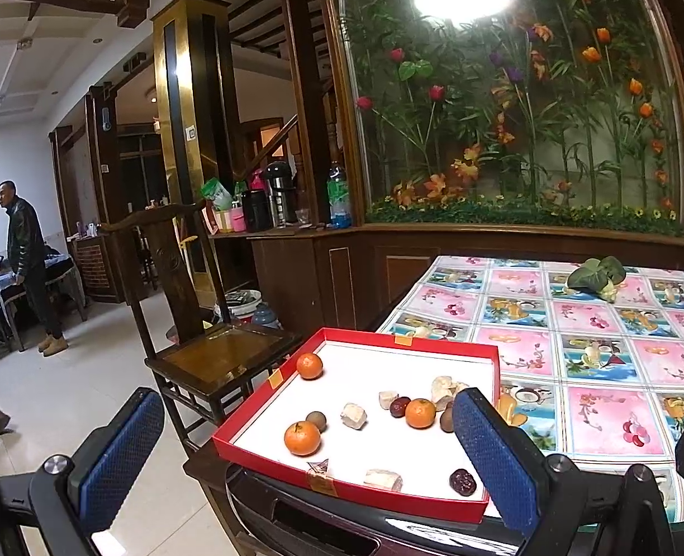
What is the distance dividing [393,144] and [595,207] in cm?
106.4

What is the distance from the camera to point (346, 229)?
175.5cm

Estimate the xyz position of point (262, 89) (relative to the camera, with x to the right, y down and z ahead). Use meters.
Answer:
(-1.151, -2.903, 4.614)

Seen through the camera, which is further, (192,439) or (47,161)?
(47,161)

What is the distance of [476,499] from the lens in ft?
0.750

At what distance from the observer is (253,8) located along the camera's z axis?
2678 millimetres

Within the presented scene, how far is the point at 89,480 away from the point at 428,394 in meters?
0.380

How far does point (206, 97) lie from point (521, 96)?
192.9 centimetres

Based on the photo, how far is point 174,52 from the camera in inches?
72.47

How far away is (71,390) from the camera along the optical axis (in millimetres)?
1636

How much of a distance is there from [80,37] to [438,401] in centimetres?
392.3

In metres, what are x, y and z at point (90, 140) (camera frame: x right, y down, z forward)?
(-2.698, -1.550, 2.805)

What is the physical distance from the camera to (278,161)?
80.35 inches

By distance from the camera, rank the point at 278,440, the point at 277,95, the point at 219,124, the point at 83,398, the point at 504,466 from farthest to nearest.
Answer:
1. the point at 277,95
2. the point at 219,124
3. the point at 83,398
4. the point at 278,440
5. the point at 504,466

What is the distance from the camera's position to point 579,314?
551 millimetres

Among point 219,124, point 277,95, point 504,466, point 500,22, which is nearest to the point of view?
point 504,466

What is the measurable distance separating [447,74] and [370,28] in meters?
0.479

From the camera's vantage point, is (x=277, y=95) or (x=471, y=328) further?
(x=277, y=95)

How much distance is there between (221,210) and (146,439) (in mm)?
2102

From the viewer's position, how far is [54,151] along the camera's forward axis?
11.106ft

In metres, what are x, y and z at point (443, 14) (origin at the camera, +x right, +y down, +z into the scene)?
(0.538, -1.289, 1.278)

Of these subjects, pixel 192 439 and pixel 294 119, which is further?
pixel 294 119

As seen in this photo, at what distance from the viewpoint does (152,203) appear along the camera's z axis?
14.790 feet
